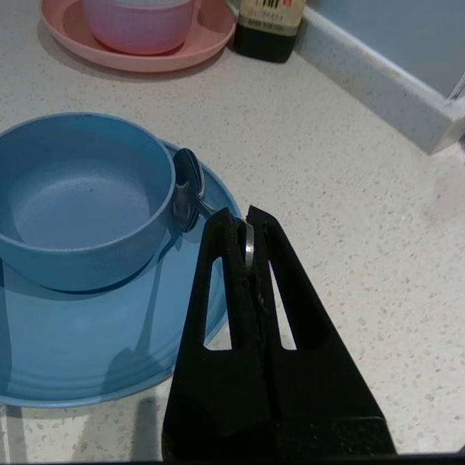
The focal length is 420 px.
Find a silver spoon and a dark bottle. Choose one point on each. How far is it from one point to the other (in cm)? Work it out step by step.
Silver spoon: at (188, 187), depth ≈ 24.6 cm
Dark bottle: at (267, 29), depth ≈ 39.7 cm
Difference in the image plane ≈ 18.2 cm
Depth difference = 39.7 - 24.6 = 15.1 cm
Total distance = sqrt(difference in the image plane^2 + depth difference^2) = sqrt(18.2^2 + 15.1^2) = 23.6 cm
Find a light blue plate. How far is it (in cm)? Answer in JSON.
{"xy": [57, 349], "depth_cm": 21.7}
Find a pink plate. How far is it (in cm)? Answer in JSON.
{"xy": [212, 39], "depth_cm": 41.0}
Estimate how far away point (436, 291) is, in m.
0.277
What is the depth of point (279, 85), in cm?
40.3
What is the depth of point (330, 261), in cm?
28.2
